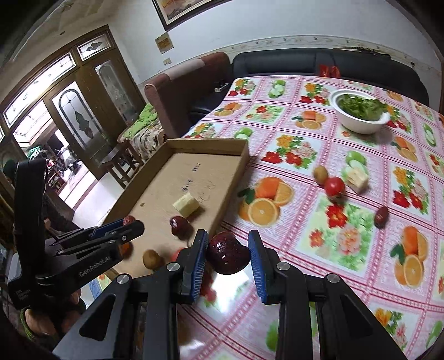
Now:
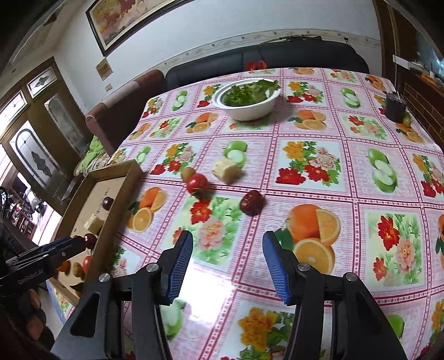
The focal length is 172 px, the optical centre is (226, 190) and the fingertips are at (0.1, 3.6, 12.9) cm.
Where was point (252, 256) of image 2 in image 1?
[381, 264]
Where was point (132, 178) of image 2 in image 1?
[244, 160]
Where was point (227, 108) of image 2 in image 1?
[347, 116]
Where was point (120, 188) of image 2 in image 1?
[236, 168]
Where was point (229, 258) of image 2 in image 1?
[365, 265]
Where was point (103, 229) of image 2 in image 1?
[216, 216]
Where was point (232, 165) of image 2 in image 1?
[366, 177]
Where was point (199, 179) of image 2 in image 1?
[340, 183]
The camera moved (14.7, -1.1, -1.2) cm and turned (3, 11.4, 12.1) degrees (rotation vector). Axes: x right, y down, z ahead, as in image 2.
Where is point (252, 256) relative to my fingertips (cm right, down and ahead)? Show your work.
In image 1: (381, 264)
Lens distortion: too large to triangulate
Estimated depth ≈ 17.0 cm
Right of the camera ≈ 2.7 cm
Down from the camera ≈ 7.0 cm
From the fingertips = (right, down, depth) - fingertips = (2.7, 7.0, 17.0) - (0.1, 3.6, 12.9) = (2.6, 3.4, 4.1) cm
Is that point where the fingertips would close? no
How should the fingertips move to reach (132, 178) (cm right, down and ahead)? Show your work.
In image 1: (244, 160)
Lens distortion: too large to triangulate
Estimated depth ≈ 29.9 cm
Right of the camera ≈ -18.4 cm
Down from the camera ≈ -2.4 cm
From the fingertips = (right, down, depth) - fingertips = (-18.4, -2.4, 29.9) - (0.1, 3.6, 12.9) = (-18.5, -6.0, 17.0) cm
Is that point where the fingertips would close? no
